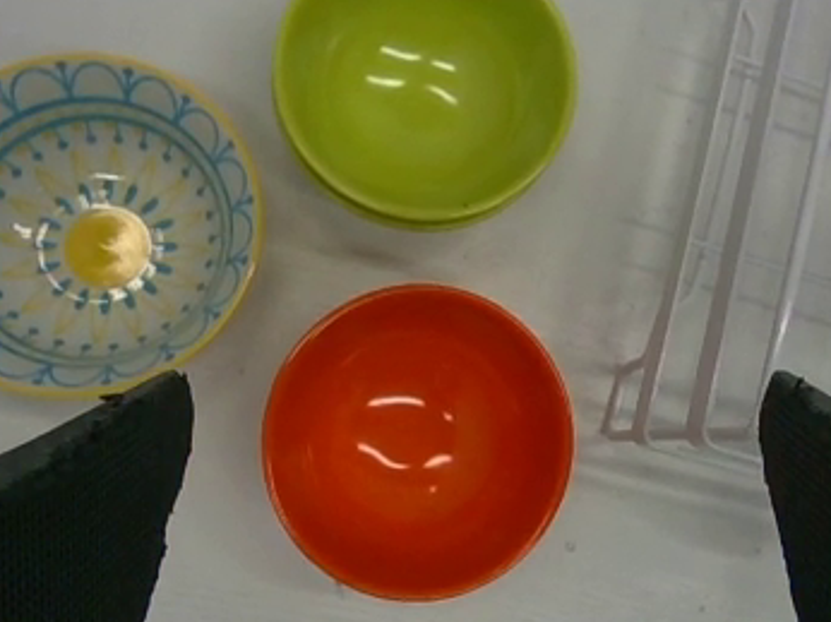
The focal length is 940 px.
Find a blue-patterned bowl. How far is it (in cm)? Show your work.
Position in the image: (73, 222)
Opposite edges: (72, 56), (72, 397)
Size in pixels = 397 - 56 = 341 px
Real size ≈ 11.8 cm
Distance from the camera = focal length * real size / size in pixels = 940 * 11.8 / 341 = 32.5 cm
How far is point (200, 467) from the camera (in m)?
0.368
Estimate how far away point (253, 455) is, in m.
0.373
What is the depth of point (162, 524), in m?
0.138
